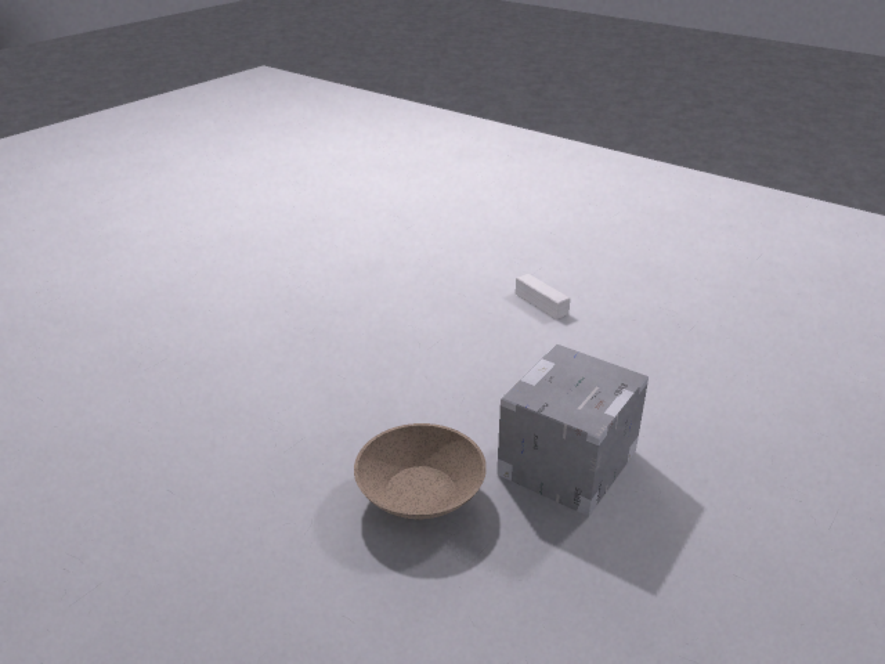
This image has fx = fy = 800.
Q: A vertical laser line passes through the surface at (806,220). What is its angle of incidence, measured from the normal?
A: Around 0 deg
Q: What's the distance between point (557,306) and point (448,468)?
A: Around 210 mm
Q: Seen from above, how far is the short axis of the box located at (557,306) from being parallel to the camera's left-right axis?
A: Around 36 deg
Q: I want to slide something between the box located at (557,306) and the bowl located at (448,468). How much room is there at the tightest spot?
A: Around 193 mm
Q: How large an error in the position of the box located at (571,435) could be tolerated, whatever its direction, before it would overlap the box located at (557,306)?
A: Around 129 mm
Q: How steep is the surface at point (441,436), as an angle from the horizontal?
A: Around 57 deg
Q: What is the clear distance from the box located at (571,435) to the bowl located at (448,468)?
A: Around 12 mm
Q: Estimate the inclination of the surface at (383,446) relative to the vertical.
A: Around 35 deg
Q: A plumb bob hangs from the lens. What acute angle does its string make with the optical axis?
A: Around 57 deg
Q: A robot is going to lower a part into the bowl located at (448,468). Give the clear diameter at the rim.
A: Around 76 mm
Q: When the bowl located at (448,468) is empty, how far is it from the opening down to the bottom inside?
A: Around 20 mm
